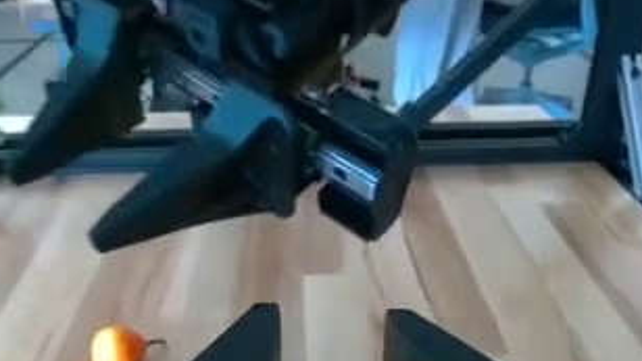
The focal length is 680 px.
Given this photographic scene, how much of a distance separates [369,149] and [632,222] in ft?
1.490

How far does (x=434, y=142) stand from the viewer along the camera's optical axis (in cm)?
72.2

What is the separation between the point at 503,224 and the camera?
60.6 centimetres

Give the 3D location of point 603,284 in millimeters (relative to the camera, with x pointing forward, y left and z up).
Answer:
(520, -212, -79)

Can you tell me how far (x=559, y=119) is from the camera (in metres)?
0.761

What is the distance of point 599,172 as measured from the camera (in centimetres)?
71.0

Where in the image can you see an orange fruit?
(113,351)

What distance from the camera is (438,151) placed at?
2.347ft

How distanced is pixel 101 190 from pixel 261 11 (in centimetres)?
45.7

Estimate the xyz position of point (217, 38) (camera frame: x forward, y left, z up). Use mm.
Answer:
(261, 40, 54)

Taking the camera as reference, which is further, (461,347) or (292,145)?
(292,145)

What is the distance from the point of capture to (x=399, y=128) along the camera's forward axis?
0.761 feet

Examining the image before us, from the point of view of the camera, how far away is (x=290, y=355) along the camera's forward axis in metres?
0.439

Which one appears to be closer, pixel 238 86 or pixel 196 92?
pixel 238 86

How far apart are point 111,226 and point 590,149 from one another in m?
0.603

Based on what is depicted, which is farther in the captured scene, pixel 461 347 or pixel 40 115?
pixel 40 115

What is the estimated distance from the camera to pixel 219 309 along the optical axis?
1.589ft

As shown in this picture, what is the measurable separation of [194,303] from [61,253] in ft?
0.474
